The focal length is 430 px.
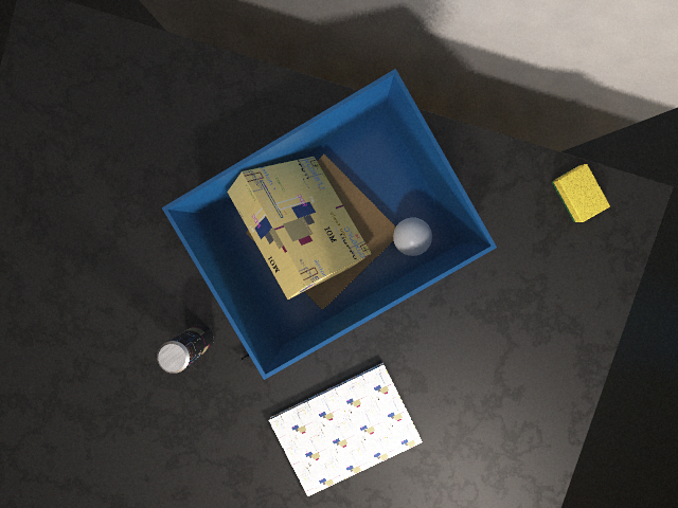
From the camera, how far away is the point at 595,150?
1465 mm

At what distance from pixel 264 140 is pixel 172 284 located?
0.32 m

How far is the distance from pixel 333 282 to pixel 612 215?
0.53 m

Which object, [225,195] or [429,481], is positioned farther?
[429,481]

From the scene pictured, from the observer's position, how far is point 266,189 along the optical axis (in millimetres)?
659

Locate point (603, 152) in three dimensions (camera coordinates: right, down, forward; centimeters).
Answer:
(90.5, -34.7, 146.4)

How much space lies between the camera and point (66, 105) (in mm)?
801

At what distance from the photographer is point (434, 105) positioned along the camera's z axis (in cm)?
126.3

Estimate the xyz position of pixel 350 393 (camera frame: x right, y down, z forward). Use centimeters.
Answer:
(2.1, 26.2, 80.3)

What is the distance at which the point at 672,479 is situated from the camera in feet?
4.97

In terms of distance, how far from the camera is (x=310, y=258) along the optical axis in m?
0.65

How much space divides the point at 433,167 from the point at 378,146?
14.0cm

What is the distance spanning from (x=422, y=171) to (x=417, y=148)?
6.9 centimetres

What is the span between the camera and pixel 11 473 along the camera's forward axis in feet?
2.75

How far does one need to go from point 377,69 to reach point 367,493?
1.00m

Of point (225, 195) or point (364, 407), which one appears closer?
point (225, 195)

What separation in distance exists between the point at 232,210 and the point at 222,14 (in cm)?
60.2

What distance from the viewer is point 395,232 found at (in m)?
0.73

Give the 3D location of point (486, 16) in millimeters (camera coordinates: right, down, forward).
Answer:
(260, -418, 751)

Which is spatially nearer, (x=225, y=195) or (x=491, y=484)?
(x=225, y=195)

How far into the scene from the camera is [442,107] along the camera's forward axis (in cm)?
126.2
